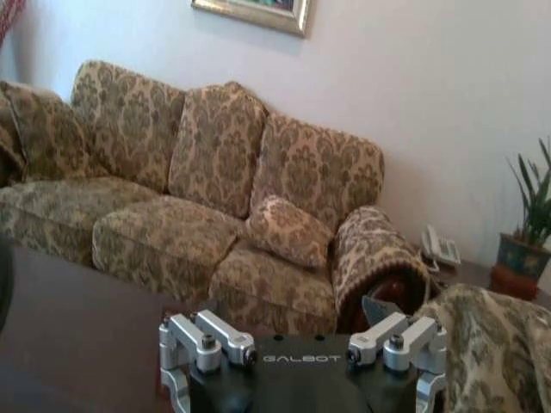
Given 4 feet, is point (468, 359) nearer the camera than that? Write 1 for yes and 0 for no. 1
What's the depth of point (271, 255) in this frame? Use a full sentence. From the lens, point (271, 255) is about 4.3 feet away.
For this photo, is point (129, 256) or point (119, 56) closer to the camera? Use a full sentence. Looking at point (129, 256) and point (119, 56), the camera sits closer to point (129, 256).
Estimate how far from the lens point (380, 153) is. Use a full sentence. Relative to the camera, point (380, 153) sits at a depth of 5.4 feet.
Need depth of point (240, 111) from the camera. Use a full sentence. Looking through the camera, point (240, 111) is about 5.6 feet away.
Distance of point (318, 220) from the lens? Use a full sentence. Point (318, 220) lies at roughly 5.4 feet from the camera.
